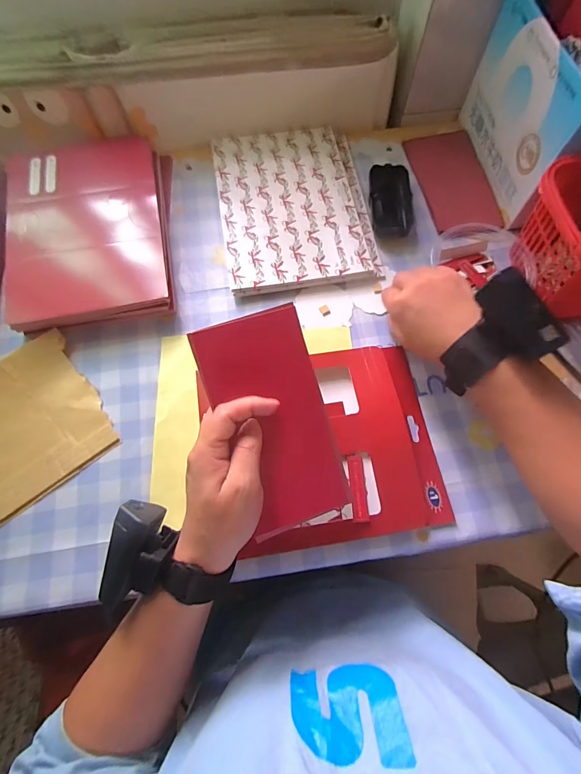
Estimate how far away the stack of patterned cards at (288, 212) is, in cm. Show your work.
Edge pixels: (281, 131), (304, 288)
True span ≈ 21.1 cm
Span in pixels = sqrt((304 - 281)^2 + (288 - 131)^2) = 159 px
Focal length ≈ 360 px
Depth = focal length * true span / span in pixels = 360 * 21.1 / 159 = 47.8 cm
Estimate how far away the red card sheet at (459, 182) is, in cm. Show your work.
Edge pixels: (403, 143), (502, 226)
True span ≈ 18.3 cm
Span in pixels = sqrt((502 - 403)^2 + (226 - 143)^2) = 129 px
Depth = focal length * true span / span in pixels = 360 * 18.3 / 129 = 51.1 cm
